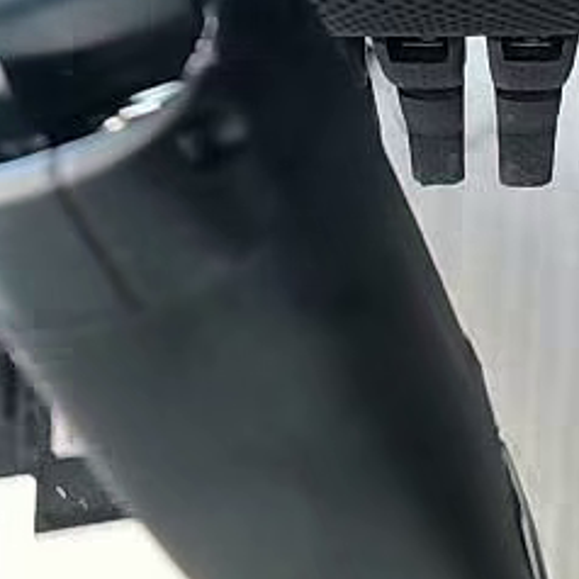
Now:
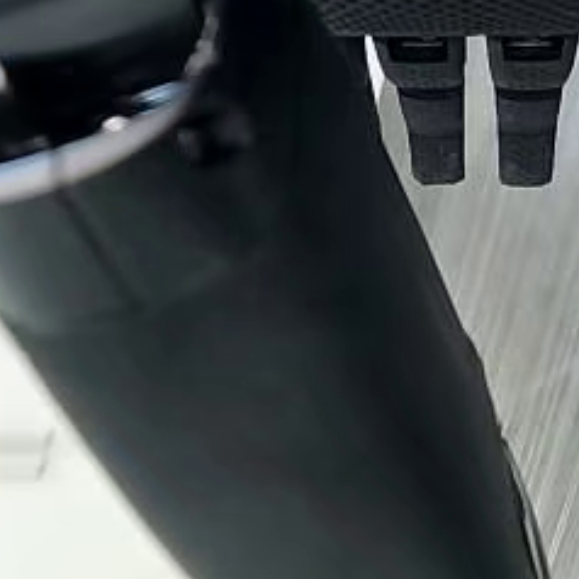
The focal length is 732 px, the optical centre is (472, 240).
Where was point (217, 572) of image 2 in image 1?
on the gripper
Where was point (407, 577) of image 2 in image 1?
on the gripper
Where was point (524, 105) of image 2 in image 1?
on the gripper
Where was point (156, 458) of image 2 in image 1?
on the gripper
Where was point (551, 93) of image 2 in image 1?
on the gripper
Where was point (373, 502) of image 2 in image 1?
on the gripper
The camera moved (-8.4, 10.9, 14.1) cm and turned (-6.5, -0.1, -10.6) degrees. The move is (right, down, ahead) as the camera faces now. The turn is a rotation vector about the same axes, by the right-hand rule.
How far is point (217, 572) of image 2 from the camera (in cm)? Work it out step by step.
In image 1: it moves with the camera, so can't triangulate
Depth by eye: about 6.2 cm
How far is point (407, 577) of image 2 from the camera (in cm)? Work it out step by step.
In image 1: it moves with the camera, so can't triangulate
Depth by eye: about 6.5 cm
